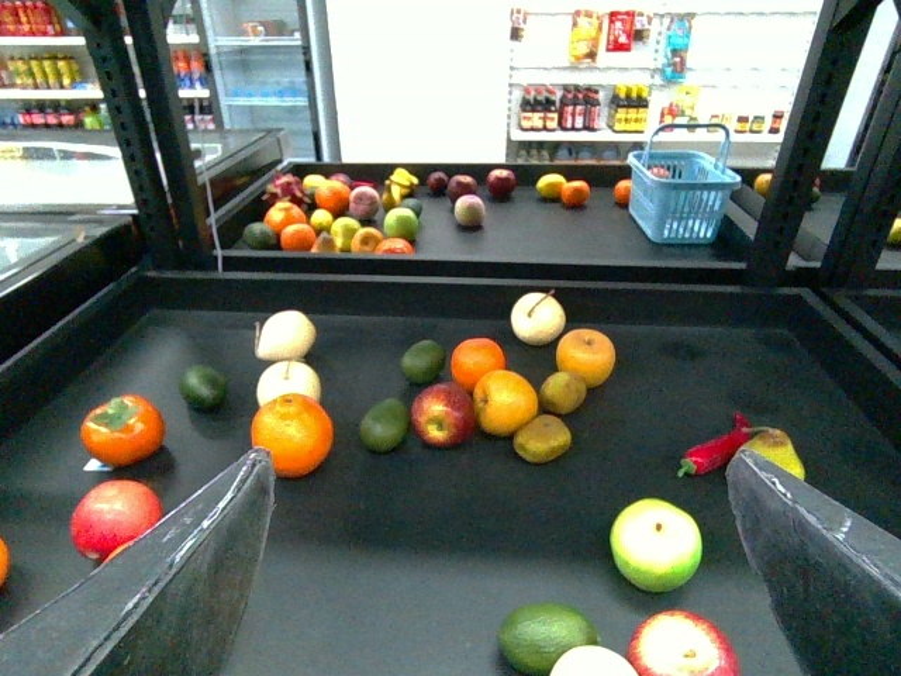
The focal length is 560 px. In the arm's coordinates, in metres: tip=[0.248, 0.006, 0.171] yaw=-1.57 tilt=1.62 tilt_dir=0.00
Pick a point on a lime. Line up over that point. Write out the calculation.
Lime: pixel (545, 637)
Spot straight below the gripper: below the image
Offset right in the image ≈ 0.060 m
Offset up in the image ≈ 0.221 m
Image right, in the arm's axes = (cos(yaw), sin(yaw)) = (cos(-1.57), sin(-1.57)) = (0.001, -1.000)
Image up, in the arm's axes = (-sin(yaw), cos(yaw)) = (1.000, 0.001)
Move = offset right × image right + offset up × image up = 0.060 × (0.001, -1.000) + 0.221 × (1.000, 0.001) = (0.221, -0.060) m
Target = tip + move = (0.248, 0.006) + (0.221, -0.060) = (0.469, -0.054) m
Distance to move = √(0.221² + (-0.060)²) = 0.229 m
Lined up to begin with (within 0.02 m)? 0.229 ≥ 0.02, so no
